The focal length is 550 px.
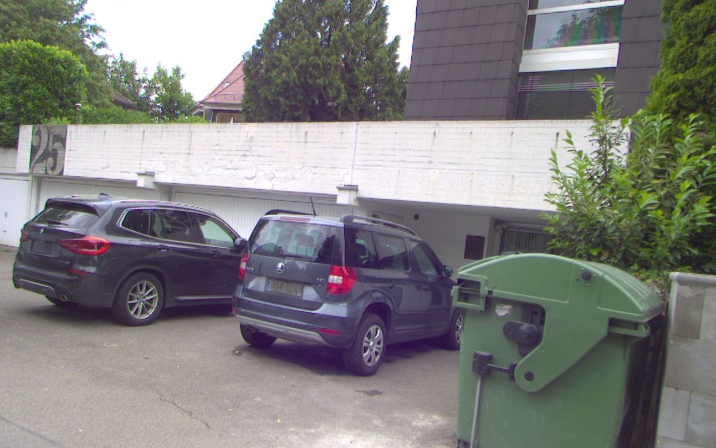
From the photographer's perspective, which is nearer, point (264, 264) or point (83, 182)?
point (264, 264)

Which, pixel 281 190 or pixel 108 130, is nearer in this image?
pixel 281 190

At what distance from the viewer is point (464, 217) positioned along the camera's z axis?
1135cm

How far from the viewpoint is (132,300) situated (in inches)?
276

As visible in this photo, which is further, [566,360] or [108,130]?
[108,130]

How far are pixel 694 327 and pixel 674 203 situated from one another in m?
1.97

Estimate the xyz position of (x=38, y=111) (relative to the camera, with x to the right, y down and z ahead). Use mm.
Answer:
(-9127, -3079, 15373)

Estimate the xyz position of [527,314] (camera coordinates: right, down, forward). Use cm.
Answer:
(94, 49, 309)

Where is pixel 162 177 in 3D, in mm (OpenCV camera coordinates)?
(-4500, -1012, 12423)

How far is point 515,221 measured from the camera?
11.3 m

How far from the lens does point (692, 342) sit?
276 cm

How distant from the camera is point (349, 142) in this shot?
10070 millimetres

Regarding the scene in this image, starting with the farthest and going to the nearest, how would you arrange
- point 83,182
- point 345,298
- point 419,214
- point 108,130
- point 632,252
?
point 83,182
point 108,130
point 419,214
point 345,298
point 632,252

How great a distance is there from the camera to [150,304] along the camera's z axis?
7.27 m

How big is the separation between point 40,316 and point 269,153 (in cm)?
534

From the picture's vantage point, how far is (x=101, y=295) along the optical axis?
6.59 metres

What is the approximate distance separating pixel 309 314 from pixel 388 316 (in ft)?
3.69

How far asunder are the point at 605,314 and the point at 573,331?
0.18 meters

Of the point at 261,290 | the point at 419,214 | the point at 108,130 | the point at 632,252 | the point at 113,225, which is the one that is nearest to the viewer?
the point at 632,252

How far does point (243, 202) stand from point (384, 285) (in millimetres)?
6636

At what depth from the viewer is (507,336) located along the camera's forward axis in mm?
3253

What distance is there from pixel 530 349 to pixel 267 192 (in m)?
8.92

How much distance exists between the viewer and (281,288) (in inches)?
233
